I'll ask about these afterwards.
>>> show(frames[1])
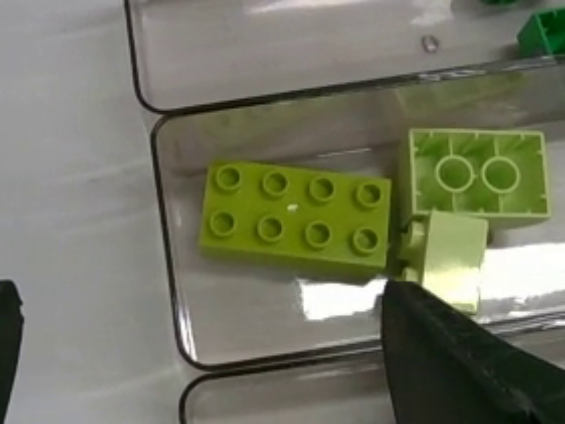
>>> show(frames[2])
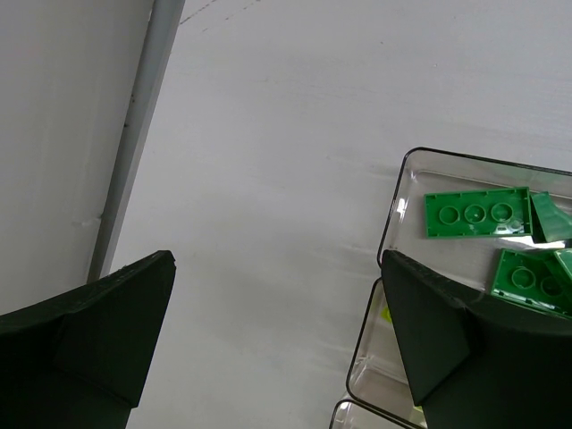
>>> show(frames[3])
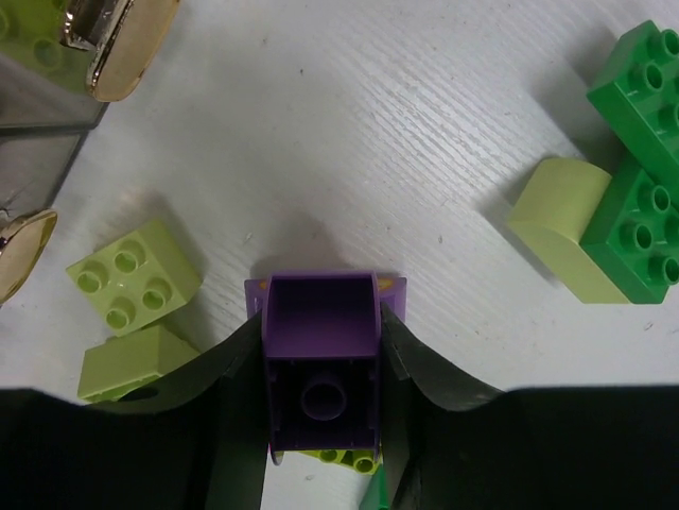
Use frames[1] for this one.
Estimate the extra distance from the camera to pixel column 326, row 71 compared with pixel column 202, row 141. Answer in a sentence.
Pixel column 326, row 71 is more remote from the camera than pixel column 202, row 141 by 5.0 centimeters.
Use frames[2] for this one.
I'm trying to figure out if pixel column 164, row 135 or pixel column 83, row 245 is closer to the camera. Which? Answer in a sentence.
In the comparison between pixel column 164, row 135 and pixel column 83, row 245, the closer to the camera is pixel column 164, row 135.
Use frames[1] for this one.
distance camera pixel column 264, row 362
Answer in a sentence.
From where the picture was taken, pixel column 264, row 362 is about 21.6 centimeters away.
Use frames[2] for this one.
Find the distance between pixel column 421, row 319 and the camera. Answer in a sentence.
The distance between the camera and pixel column 421, row 319 comes out to 10.6 centimeters.
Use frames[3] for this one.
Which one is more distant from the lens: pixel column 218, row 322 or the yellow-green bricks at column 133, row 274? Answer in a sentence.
Comparing how far pixel column 218, row 322 and the yellow-green bricks at column 133, row 274 are from the camera, the farther is pixel column 218, row 322.
